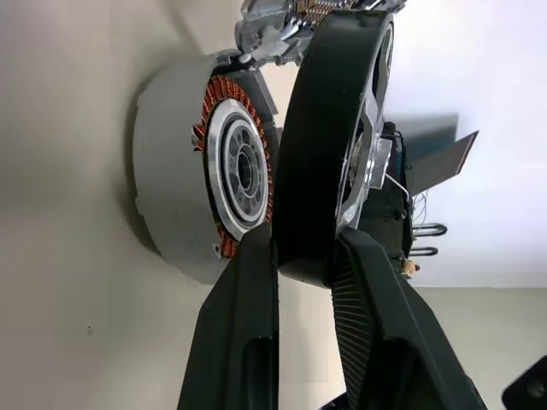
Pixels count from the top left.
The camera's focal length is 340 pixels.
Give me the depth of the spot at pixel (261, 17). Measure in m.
0.106 meters
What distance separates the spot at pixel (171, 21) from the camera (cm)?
13.2 centimeters
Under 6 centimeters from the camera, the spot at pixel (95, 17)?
no
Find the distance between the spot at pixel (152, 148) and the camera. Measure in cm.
9.9 centimeters
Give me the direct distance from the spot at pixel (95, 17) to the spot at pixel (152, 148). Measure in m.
0.040 meters
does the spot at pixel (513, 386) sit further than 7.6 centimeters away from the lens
yes
